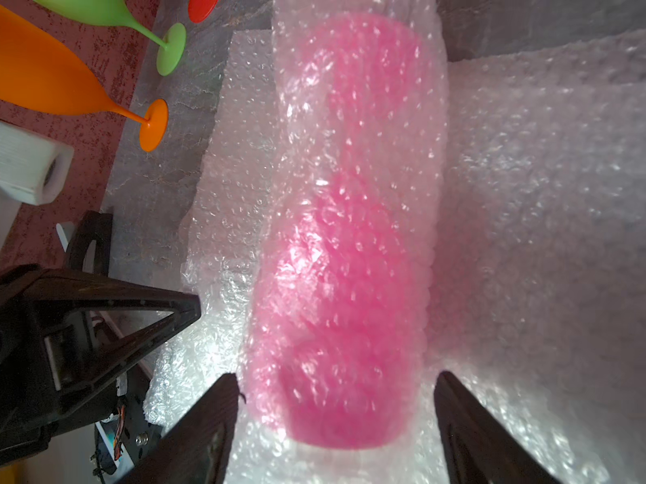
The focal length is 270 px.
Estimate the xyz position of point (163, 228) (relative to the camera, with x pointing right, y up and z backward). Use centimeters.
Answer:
(-20.4, 1.7, -35.6)

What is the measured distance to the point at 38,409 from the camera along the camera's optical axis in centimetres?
14.0

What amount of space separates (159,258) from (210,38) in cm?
27.1

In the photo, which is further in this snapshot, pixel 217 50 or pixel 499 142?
pixel 217 50

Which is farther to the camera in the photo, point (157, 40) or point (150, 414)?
point (157, 40)

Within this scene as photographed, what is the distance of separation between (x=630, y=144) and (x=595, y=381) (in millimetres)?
108

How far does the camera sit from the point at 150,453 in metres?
0.07

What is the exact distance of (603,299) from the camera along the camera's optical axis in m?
0.13

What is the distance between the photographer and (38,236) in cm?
48.9

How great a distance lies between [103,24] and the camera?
13.40 inches

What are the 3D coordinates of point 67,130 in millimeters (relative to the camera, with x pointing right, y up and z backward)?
(-438, 179, -478)

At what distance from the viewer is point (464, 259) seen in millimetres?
160

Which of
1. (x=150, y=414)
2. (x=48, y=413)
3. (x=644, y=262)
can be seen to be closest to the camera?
(x=644, y=262)

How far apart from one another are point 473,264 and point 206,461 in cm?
15.2

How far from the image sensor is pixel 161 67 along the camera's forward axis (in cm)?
41.5

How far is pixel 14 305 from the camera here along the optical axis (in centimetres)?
13.2

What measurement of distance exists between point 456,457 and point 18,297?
7.71 inches

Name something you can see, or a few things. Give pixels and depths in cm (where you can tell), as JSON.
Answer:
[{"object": "wrapped pink bowl", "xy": [347, 293]}, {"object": "bubble wrap sleeve", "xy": [368, 126], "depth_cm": 10.1}]
